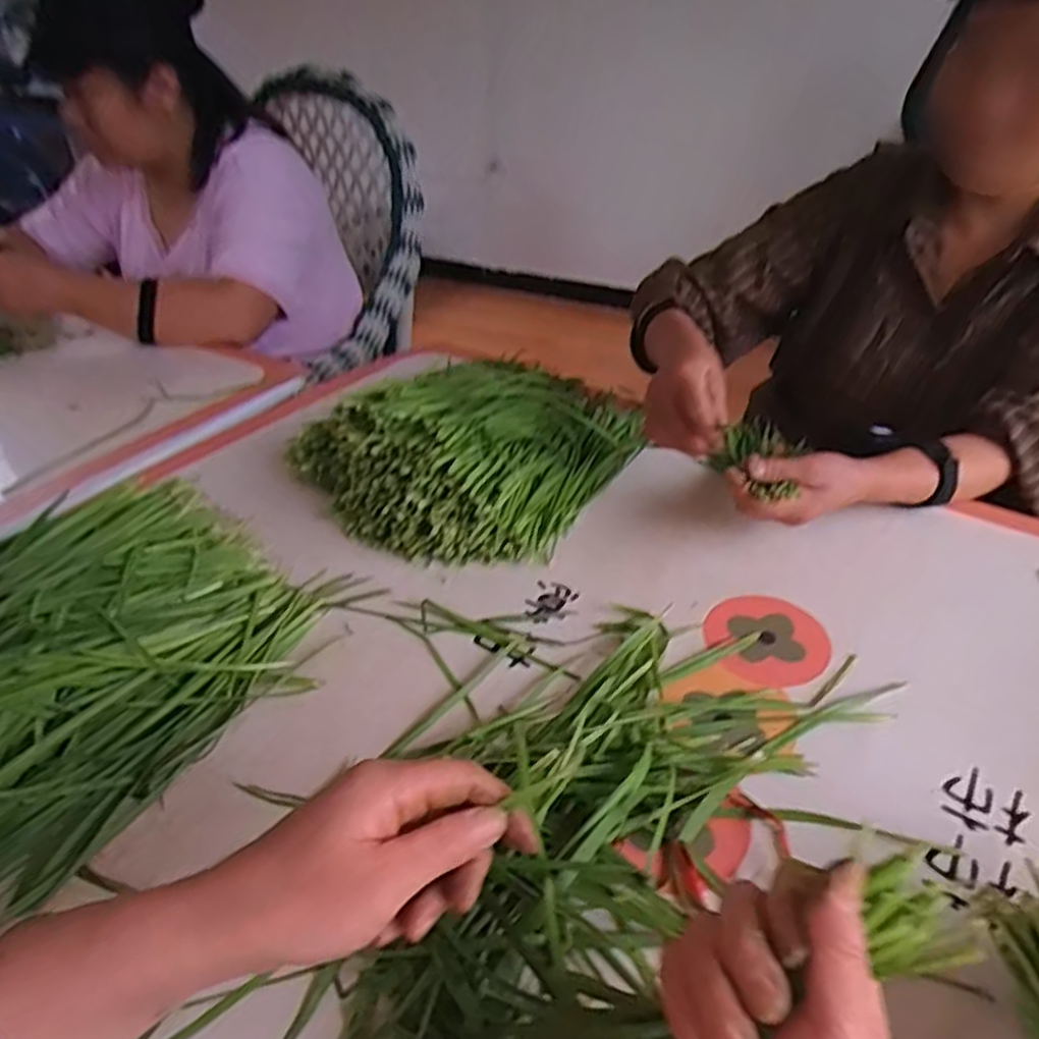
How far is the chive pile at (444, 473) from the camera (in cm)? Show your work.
Opposite edges: (287, 453), (645, 444)
True size ≈ 36.4 cm
Apparent size = √((645 - 287)² + (453 - 444)²) = 358 px
Focal length ≈ 730 px
Depth = focal length · true size / apparent size = 730 · 36.4 / 358 = 74.2 cm
